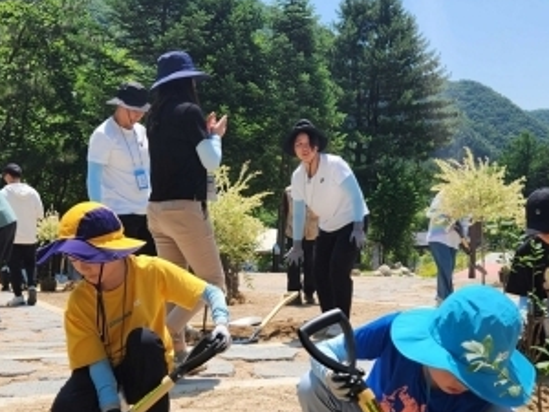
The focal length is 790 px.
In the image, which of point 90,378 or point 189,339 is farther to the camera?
point 189,339

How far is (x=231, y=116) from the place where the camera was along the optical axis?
29029mm

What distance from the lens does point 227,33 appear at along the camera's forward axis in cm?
3010

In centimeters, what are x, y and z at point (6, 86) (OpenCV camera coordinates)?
(-951, -418, 2840)

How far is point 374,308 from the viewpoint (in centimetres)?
905

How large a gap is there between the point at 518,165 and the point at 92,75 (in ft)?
155

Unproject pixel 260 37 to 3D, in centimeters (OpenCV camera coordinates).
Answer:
(-54, -659, 3180)

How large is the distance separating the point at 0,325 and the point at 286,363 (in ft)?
11.5

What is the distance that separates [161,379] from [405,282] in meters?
12.2

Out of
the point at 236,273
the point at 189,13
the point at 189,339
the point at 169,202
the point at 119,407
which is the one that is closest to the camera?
the point at 119,407

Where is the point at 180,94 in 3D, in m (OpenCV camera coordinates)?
(-0.63, -0.74, 5.34)

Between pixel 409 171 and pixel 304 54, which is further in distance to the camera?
pixel 409 171

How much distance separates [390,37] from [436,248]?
36.0 m

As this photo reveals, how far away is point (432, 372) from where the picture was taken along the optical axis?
2.36 meters

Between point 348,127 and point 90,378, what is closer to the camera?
point 90,378

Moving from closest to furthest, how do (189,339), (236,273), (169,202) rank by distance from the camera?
(169,202), (189,339), (236,273)

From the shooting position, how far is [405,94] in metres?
42.3

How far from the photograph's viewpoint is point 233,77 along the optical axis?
2956 centimetres

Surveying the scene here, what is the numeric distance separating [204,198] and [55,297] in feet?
22.1

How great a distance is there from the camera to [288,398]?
4.34 meters

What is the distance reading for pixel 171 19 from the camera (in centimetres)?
3148

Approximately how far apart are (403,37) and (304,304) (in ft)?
118

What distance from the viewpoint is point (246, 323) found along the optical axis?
657cm
